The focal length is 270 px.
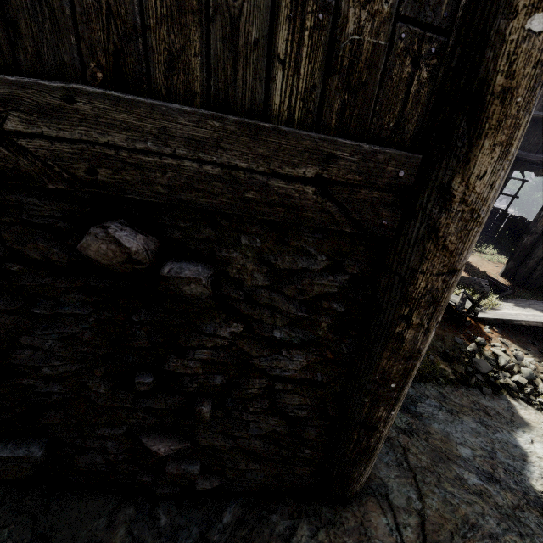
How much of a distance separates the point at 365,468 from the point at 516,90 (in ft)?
8.59

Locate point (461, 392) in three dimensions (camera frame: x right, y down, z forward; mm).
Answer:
(2814, 1786, 4012)

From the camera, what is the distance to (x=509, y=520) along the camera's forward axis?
255 cm

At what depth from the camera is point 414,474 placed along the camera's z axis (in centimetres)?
280

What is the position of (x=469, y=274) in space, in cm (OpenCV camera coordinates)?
(530, 8, 726)

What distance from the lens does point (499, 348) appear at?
478cm

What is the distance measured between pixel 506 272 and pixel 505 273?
0.05 meters

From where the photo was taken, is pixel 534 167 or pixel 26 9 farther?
pixel 534 167

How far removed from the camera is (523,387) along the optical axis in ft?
13.7

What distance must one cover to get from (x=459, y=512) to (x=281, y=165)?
3473 millimetres

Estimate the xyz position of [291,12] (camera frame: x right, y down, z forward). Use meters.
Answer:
(0.07, -0.97, 1.01)

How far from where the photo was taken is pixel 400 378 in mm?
1779

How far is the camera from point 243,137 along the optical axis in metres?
1.17

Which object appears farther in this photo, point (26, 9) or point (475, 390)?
point (475, 390)

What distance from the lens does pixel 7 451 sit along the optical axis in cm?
193

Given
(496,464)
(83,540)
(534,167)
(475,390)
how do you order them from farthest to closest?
1. (534,167)
2. (475,390)
3. (496,464)
4. (83,540)

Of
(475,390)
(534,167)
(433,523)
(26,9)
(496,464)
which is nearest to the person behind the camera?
(26,9)

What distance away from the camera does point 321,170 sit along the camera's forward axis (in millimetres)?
1247

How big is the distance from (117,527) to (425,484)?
284 centimetres

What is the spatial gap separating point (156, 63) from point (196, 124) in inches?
10.1

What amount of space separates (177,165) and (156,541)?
9.19 ft

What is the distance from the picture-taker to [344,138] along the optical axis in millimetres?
1233

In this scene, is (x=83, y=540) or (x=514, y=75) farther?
(x=83, y=540)
